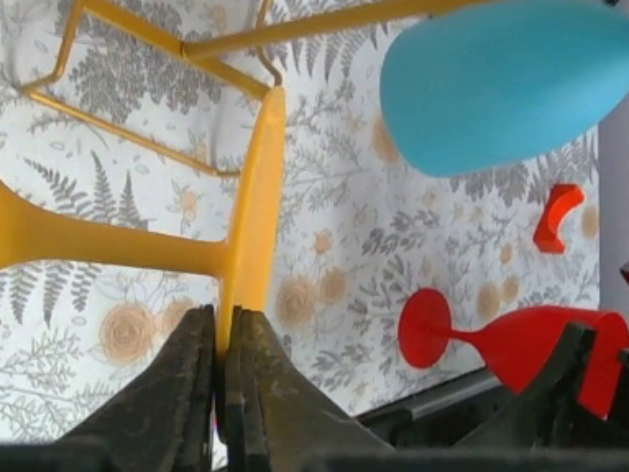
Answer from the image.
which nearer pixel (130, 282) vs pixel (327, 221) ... Pixel (130, 282)
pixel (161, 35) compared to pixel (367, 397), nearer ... Pixel (161, 35)
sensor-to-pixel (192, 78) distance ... 479 mm
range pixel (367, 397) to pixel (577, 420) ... 202 mm
